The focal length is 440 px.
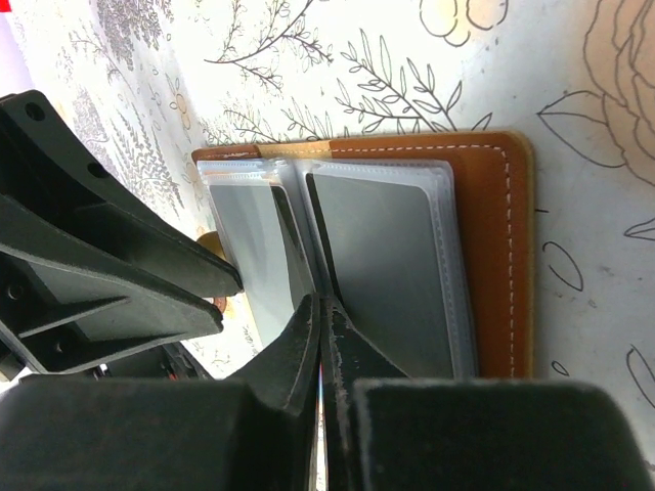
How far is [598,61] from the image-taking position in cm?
6.7

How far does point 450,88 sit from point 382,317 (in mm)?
66

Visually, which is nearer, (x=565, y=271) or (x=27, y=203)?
(x=565, y=271)

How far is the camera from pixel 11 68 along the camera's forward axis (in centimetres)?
58.8

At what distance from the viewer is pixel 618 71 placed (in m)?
0.066

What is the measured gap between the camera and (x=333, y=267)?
0.140m

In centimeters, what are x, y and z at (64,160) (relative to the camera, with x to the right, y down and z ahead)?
(-10.9, -3.6, 18.2)

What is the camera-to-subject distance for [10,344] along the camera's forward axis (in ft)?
0.575

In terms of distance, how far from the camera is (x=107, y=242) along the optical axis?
7.60 inches

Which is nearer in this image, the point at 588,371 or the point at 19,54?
the point at 588,371

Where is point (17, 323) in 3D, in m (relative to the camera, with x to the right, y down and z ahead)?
(-0.121, 0.031, 0.170)

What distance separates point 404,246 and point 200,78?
0.121m

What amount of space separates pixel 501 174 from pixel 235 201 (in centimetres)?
11.0

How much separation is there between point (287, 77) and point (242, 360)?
20.9 centimetres

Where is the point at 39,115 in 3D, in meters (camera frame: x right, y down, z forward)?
(-0.121, -0.055, 0.184)

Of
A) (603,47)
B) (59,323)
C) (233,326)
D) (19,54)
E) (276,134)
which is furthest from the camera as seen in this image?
(19,54)

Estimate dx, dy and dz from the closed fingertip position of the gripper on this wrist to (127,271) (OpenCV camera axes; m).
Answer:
(-0.073, -0.010, 0.015)

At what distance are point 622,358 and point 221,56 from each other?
0.149 m

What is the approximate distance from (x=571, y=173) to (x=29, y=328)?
0.624 feet

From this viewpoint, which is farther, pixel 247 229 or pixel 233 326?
pixel 233 326

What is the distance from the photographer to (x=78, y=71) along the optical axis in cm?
34.9

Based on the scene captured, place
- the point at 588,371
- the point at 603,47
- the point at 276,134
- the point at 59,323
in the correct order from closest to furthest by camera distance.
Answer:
the point at 603,47 → the point at 588,371 → the point at 276,134 → the point at 59,323

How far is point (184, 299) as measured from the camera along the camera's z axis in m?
0.167

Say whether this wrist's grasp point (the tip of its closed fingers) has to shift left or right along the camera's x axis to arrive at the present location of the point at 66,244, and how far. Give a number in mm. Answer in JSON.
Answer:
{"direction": "left", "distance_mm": 94}

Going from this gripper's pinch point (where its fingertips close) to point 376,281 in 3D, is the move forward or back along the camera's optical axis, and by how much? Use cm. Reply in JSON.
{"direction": "back", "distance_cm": 2.6}

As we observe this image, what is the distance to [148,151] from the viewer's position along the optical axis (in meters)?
0.276

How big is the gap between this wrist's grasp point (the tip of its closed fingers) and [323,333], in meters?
0.043
